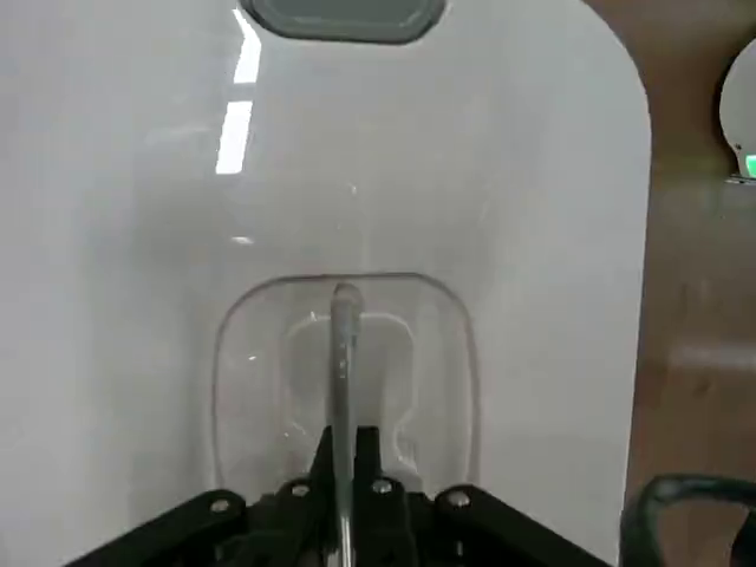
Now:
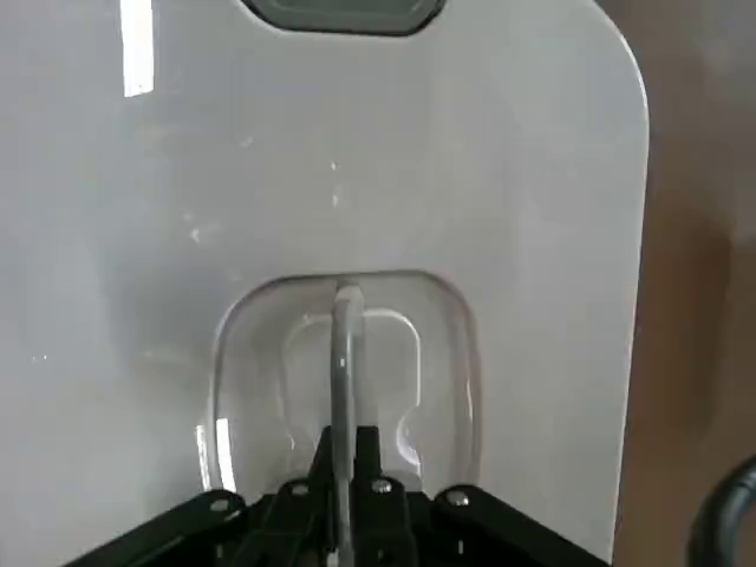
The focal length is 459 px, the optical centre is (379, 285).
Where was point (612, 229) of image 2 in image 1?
hidden
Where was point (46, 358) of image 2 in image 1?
hidden
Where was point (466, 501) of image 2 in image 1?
on the gripper
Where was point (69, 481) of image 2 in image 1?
out of view
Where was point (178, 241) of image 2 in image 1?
hidden
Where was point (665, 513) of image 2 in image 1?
out of view
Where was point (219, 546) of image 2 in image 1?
on the gripper
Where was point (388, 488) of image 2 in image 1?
on the gripper
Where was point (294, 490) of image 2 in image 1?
on the gripper
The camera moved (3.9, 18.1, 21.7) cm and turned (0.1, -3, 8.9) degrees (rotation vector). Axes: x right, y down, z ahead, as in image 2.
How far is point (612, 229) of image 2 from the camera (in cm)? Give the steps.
Same point in image 1: hidden, so can't triangulate
Depth ≈ 17.0 cm
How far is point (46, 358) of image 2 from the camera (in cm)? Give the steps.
Same point in image 1: hidden, so can't triangulate
Depth ≈ 13.4 cm
